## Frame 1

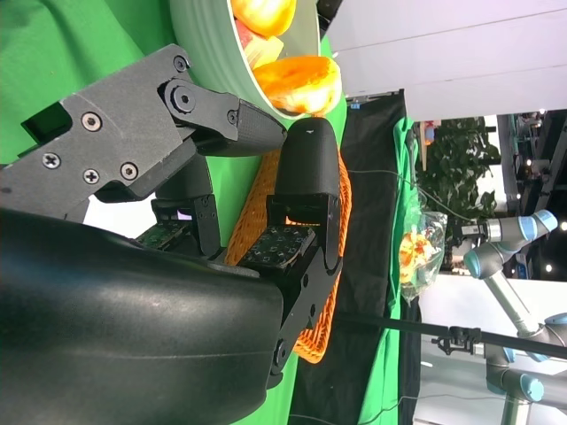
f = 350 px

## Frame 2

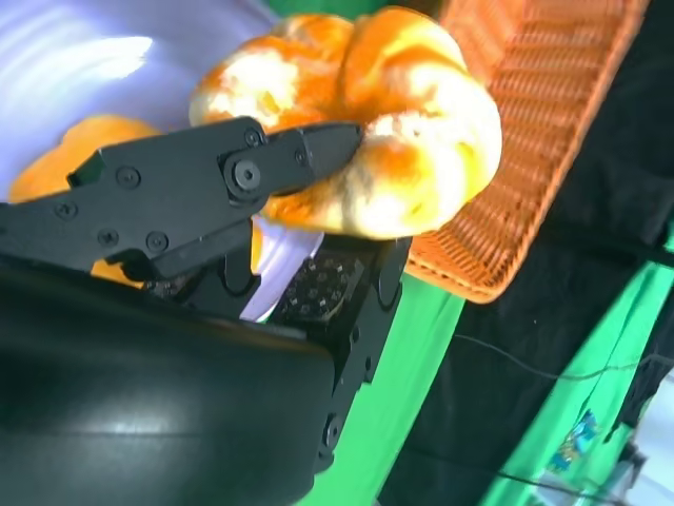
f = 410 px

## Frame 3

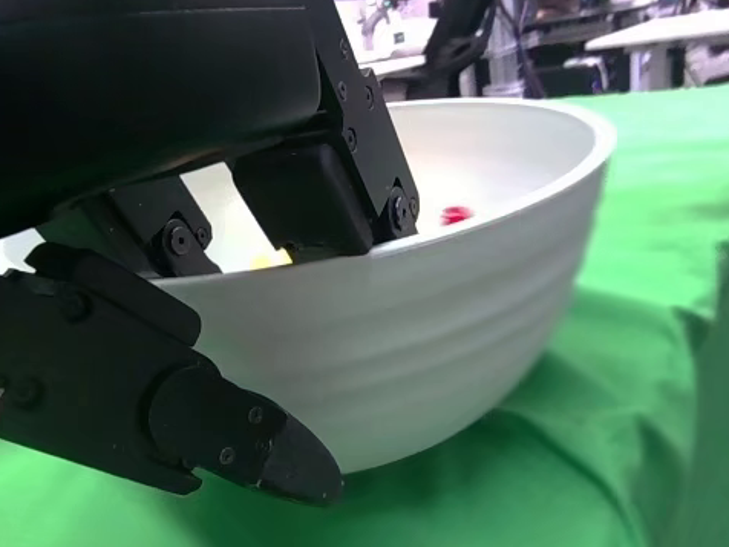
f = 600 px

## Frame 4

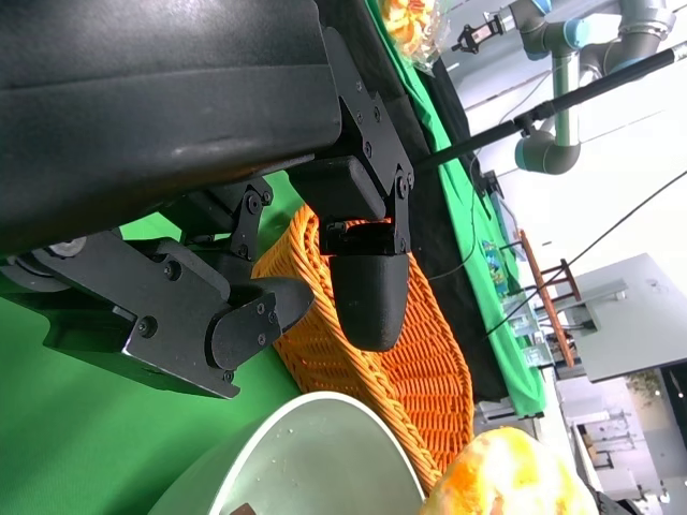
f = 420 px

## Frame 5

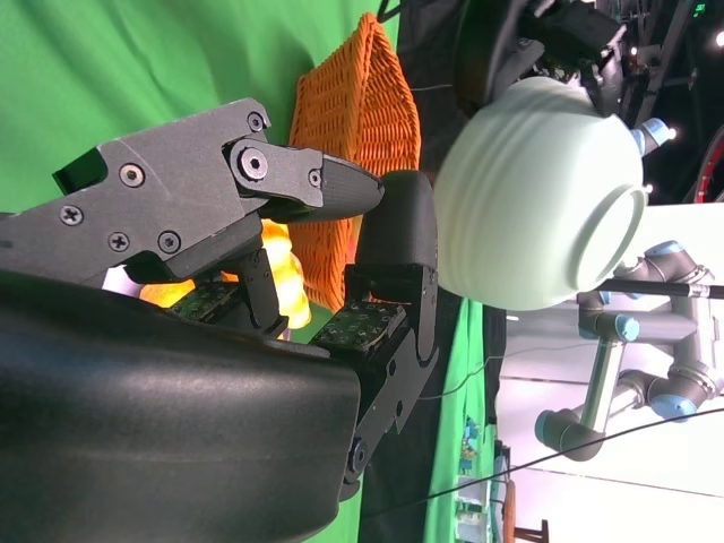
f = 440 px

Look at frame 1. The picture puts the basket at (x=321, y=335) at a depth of 46.7cm.
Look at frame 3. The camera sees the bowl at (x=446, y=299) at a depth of 15.3cm.
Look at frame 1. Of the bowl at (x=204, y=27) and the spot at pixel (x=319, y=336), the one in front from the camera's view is the bowl at (x=204, y=27).
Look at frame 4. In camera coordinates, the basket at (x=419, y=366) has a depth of 47.3cm.
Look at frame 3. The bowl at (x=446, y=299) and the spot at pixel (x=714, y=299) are 18.6cm apart.
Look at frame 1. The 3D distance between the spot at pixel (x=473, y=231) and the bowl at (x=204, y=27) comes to 110.9cm.
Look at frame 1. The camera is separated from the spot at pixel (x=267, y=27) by 33.6cm.
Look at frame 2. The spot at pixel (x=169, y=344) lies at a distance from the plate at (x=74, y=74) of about 16.2cm.
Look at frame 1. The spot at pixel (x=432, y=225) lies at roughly 100.6cm from the camera.
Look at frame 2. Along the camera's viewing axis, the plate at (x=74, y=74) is 17.4cm out.
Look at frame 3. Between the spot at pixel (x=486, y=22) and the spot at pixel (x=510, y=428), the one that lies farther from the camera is the spot at pixel (x=486, y=22).
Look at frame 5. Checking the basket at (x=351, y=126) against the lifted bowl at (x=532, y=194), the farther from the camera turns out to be the basket.
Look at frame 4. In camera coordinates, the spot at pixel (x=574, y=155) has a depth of 129.0cm.
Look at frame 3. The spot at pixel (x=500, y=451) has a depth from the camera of 20.2cm.
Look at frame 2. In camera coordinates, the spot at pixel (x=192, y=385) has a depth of 7.1cm.
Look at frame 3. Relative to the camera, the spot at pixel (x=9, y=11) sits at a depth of 6.2cm.
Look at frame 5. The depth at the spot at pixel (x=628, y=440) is 164.3cm.
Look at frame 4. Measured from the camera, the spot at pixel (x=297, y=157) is 8.4cm away.
